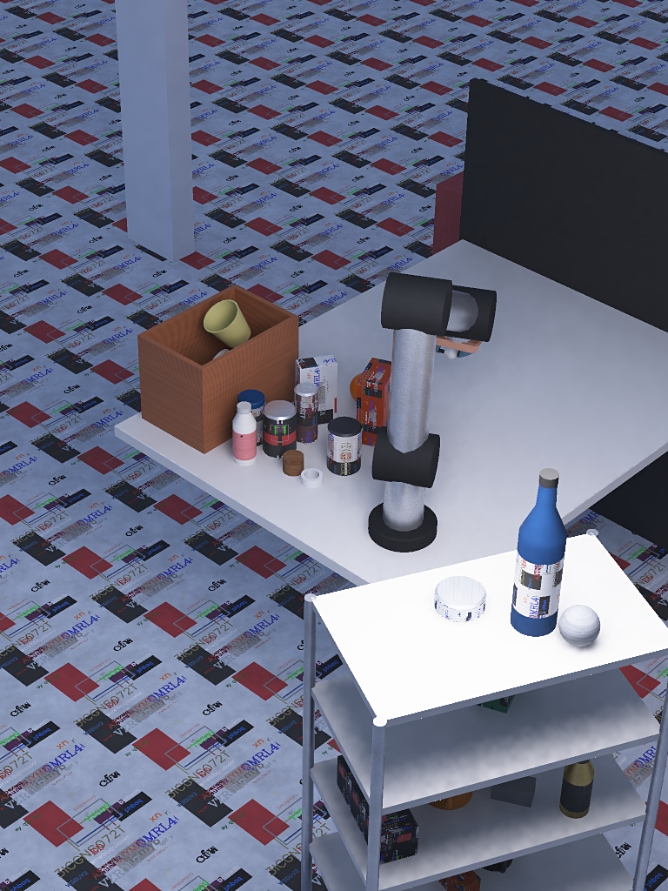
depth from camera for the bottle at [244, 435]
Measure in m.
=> 3.87
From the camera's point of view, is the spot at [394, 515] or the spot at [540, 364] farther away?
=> spot at [540, 364]
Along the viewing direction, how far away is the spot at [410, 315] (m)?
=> 3.41
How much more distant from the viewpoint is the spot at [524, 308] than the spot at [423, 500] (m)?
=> 0.80
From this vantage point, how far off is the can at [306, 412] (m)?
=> 3.94
